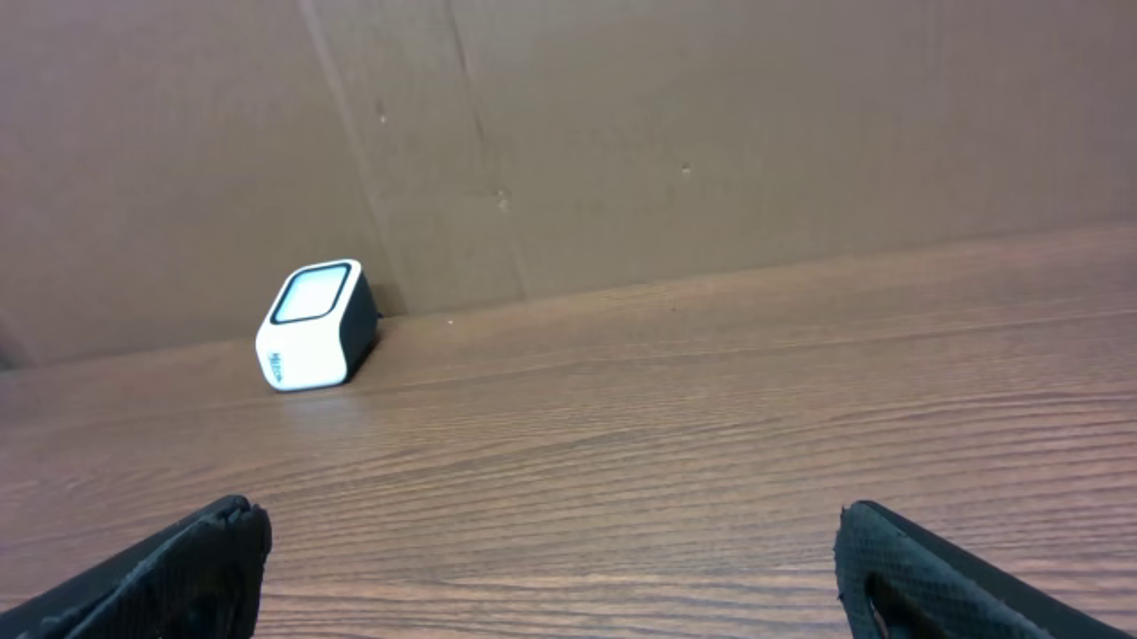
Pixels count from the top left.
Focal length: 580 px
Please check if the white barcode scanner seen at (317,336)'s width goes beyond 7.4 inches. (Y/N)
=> N
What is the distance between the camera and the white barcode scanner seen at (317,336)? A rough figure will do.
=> 54 centimeters
